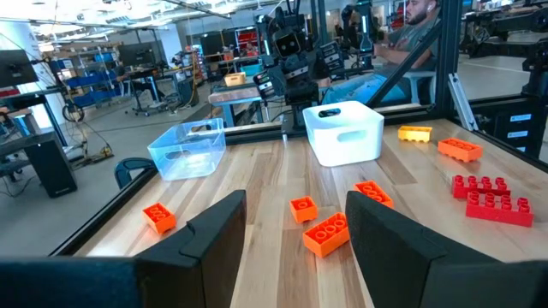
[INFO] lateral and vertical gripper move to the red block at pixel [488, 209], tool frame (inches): 10.2 right; 5.0 down
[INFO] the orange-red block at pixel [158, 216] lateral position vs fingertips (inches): 7.9 left
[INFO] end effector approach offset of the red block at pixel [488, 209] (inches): 8.2
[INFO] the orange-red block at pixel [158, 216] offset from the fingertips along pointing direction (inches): 11.3
